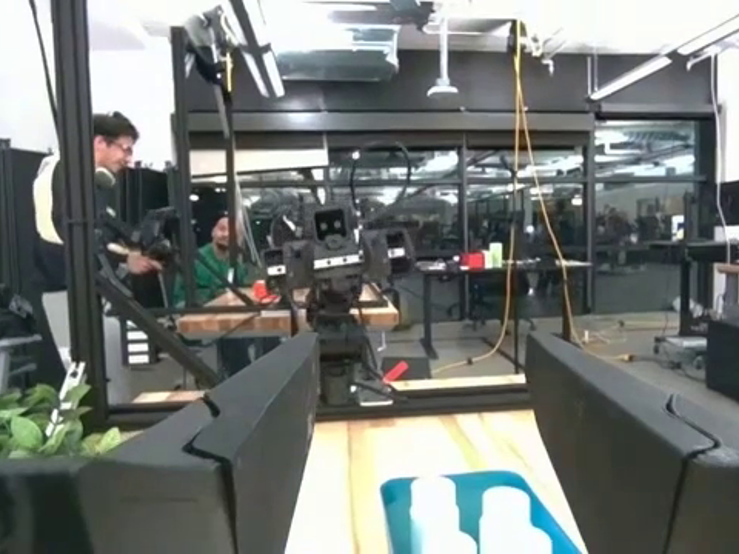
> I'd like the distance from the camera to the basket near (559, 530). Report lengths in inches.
Approximately 14.0in
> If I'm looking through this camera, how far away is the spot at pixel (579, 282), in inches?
Approximately 205.0in
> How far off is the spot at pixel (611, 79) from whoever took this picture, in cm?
Approximately 485.9cm
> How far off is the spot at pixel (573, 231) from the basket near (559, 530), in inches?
Approximately 199.4in
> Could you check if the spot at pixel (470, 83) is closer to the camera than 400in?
Yep
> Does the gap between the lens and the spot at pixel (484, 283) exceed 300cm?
Yep
